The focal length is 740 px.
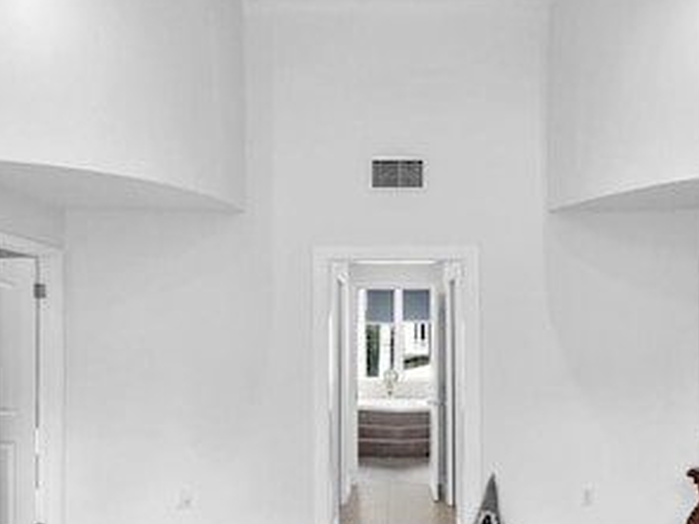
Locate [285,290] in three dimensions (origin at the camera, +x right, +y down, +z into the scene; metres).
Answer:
(-0.40, 0.20, 4.86)

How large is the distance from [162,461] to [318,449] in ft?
3.33

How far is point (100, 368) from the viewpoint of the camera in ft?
16.0

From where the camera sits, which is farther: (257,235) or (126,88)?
(257,235)

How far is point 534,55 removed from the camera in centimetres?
489

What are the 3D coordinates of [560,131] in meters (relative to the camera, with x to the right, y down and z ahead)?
(1.30, -0.78, 4.63)

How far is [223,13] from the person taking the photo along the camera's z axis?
15.0 ft

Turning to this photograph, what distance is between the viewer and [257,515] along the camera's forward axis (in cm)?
470

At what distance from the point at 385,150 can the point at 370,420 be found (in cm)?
532

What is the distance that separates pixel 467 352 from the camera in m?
4.74

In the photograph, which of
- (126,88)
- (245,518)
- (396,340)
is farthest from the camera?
(396,340)

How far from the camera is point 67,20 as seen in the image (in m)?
3.87

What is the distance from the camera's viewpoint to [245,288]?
4876 millimetres

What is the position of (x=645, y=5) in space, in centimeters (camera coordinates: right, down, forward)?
(158, -133, 406)

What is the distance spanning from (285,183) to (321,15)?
42.4 inches

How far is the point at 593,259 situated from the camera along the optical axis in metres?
4.73

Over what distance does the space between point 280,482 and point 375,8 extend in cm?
306

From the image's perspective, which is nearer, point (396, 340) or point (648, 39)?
point (648, 39)

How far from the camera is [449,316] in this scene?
571 cm

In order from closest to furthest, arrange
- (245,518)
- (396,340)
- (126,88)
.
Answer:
(126,88)
(245,518)
(396,340)

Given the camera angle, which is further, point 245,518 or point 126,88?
point 245,518

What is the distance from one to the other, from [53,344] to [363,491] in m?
3.52

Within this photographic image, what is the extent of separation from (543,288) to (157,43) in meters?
2.63
